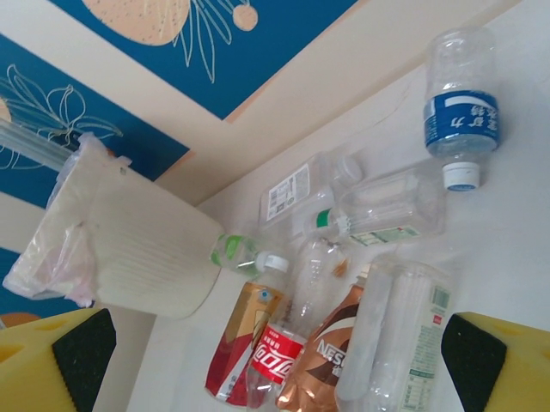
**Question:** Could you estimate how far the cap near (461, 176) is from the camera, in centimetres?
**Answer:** 31.3 cm

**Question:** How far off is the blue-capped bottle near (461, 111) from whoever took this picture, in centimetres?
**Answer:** 30.9 cm

